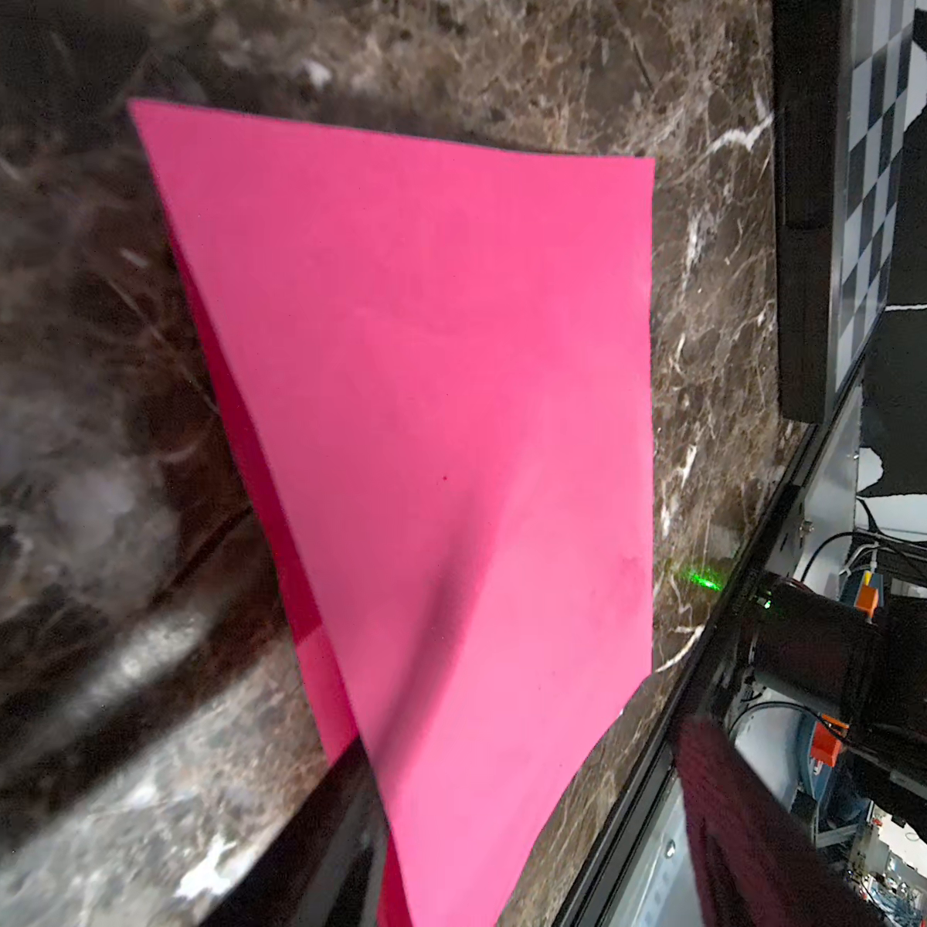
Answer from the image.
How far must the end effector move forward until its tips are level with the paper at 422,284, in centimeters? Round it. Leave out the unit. 6
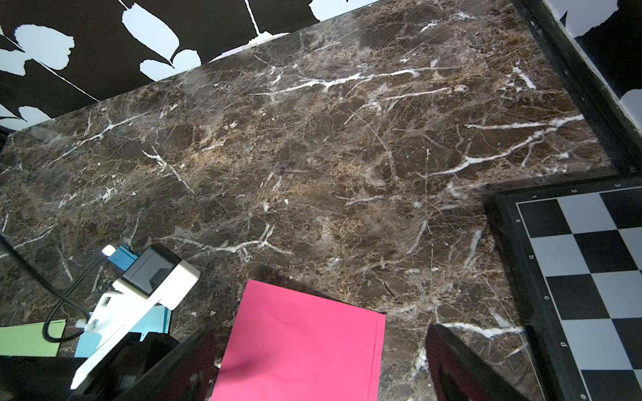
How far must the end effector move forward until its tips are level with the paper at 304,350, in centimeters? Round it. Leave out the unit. 8
